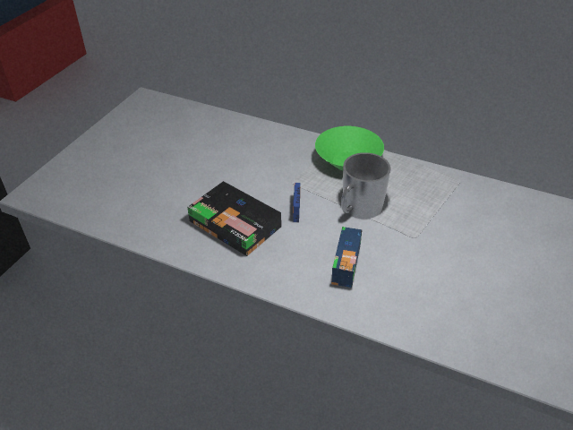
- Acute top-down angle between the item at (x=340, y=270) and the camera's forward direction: 14 degrees
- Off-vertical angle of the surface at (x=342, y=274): 1 degree
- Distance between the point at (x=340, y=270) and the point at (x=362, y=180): 7 in
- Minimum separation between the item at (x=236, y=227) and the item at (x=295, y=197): 1 in
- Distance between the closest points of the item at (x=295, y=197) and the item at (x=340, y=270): 4 in
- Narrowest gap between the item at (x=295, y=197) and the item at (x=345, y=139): 3 in
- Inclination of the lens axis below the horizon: 43 degrees
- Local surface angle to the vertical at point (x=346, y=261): 90 degrees
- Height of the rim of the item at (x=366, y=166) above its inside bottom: 4 in
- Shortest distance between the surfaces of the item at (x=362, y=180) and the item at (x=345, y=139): 1 in
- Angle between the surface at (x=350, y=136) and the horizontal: 47 degrees
